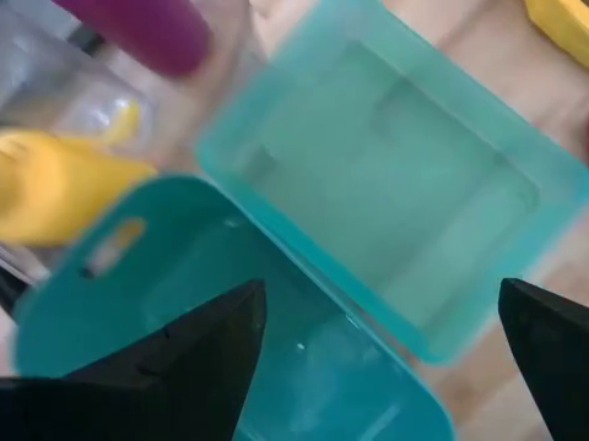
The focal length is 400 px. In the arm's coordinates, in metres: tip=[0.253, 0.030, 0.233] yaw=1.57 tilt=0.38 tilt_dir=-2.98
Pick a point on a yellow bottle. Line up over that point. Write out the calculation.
Yellow bottle: at (39, 181)
Going straight down, the gripper lands at: (380, 252)
Error right in the image ≈ -0.201 m
Error up in the image ≈ 0.047 m
Image right, in the arm's axes = (cos(yaw), sin(yaw)) = (cos(1.57), sin(1.57)) = (0.001, 1.000)
Image up, in the arm's axes = (-sin(yaw), cos(yaw)) = (-1.000, 0.001)
Move = error right * image right + error up * image up = -0.201 * (0.001, 1.000) + 0.047 * (-1.000, 0.001) = (-0.047, -0.201) m
New position = tip + move = (0.253, 0.030) + (-0.047, -0.201) = (0.206, -0.171) m
Length of the move = sqrt((-0.047)^2 + (-0.201)^2) = 0.206 m
Lined up before the move (within 0.02 m)? 0.206 >= 0.02, so no
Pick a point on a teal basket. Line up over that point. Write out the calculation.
Teal basket: at (415, 194)
Going straight down, the gripper lands at: (380, 252)
Error right in the image ≈ 0.032 m
Error up in the image ≈ 0.052 m
Image right, in the arm's axes = (cos(yaw), sin(yaw)) = (cos(1.57), sin(1.57)) = (0.001, 1.000)
Image up, in the arm's axes = (-sin(yaw), cos(yaw)) = (-1.000, 0.001)
Move = error right * image right + error up * image up = 0.032 * (0.001, 1.000) + 0.052 * (-1.000, 0.001) = (-0.052, 0.032) m
New position = tip + move = (0.253, 0.030) + (-0.052, 0.032) = (0.201, 0.062) m
Length of the move = sqrt((-0.052)^2 + 0.032^2) = 0.061 m
Lined up before the move (within 0.02 m)? 0.061 >= 0.02, so no
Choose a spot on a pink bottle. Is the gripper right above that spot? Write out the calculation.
Pink bottle: at (156, 28)
Going straight down, the gripper lands at: (380, 252)
Error right in the image ≈ -0.171 m
Error up in the image ≈ 0.174 m
Image right, in the arm's axes = (cos(yaw), sin(yaw)) = (cos(1.57), sin(1.57)) = (0.001, 1.000)
Image up, in the arm's axes = (-sin(yaw), cos(yaw)) = (-1.000, 0.001)
Move = error right * image right + error up * image up = -0.171 * (0.001, 1.000) + 0.174 * (-1.000, 0.001) = (-0.174, -0.171) m
New position = tip + move = (0.253, 0.030) + (-0.174, -0.171) = (0.079, -0.141) m
Length of the move = sqrt((-0.174)^2 + (-0.171)^2) = 0.244 m
Lined up (within 0.02 m)? 0.244 >= 0.02, so no
